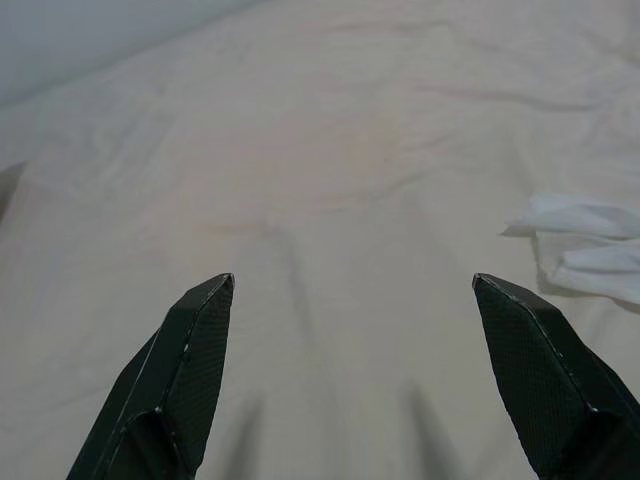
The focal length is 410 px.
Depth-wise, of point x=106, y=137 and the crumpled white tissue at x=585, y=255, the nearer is the crumpled white tissue at x=585, y=255.
